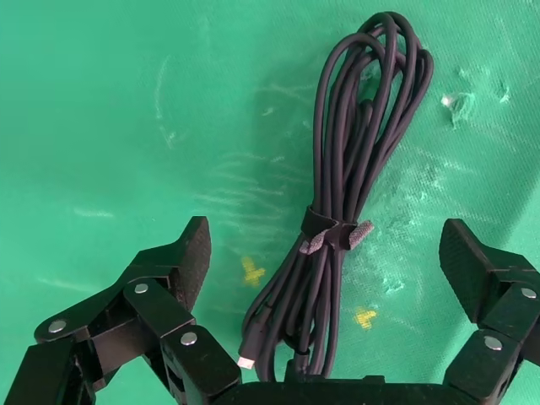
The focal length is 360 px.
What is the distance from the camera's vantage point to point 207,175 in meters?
0.189

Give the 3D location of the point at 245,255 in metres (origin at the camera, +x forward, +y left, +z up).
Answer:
(0.194, 0.013, -0.028)

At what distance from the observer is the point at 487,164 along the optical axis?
0.154 m

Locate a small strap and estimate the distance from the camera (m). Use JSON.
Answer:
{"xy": [337, 234], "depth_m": 0.150}

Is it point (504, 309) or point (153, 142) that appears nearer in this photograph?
point (504, 309)

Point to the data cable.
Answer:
[342,195]

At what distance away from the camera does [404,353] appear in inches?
7.37

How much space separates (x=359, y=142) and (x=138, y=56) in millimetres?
112

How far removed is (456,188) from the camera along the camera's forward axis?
0.526ft

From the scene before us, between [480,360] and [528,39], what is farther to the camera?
[528,39]

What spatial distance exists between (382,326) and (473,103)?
4.59 inches

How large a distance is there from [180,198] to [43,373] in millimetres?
119

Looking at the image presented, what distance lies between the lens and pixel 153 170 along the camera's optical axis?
0.639 feet

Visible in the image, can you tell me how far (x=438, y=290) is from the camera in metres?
0.173

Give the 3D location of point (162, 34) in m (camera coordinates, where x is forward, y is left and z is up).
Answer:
(0.173, 0.049, 0.078)

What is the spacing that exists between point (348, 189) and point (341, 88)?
1.63 inches

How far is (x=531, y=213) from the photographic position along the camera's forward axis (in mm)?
156

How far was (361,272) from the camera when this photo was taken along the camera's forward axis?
17.8 cm

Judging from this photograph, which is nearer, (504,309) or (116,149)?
(504,309)
